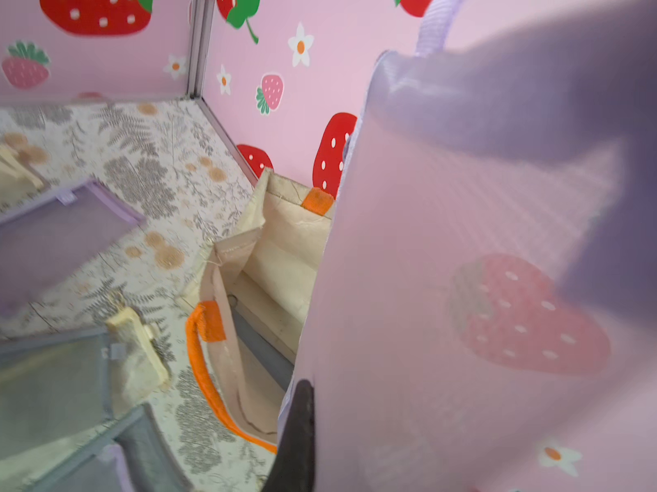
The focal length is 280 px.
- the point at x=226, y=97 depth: 66.7 centimeters.
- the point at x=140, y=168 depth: 52.9 centimeters.
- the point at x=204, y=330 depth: 26.1 centimeters.
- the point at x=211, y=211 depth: 56.0 centimeters.
